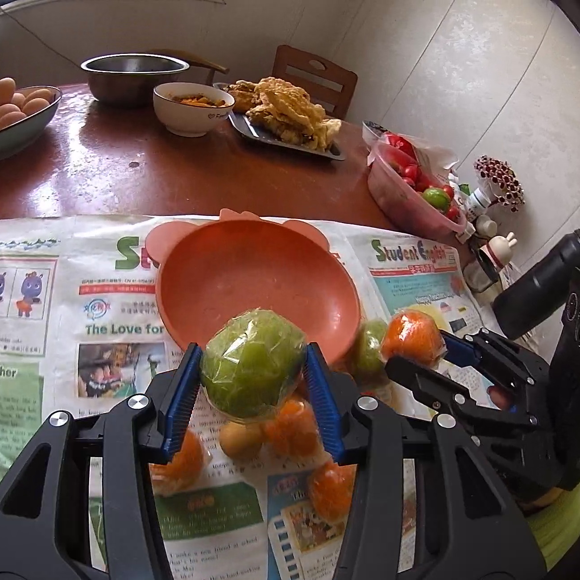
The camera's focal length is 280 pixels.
Prompt: Which is closest to the camera between the green fruit at <252, 361> and the orange plate?
Response: The green fruit is the nearer one.

Prompt: Is the green fruit at <252, 361>'s width under 1.8 cm?
Response: nope

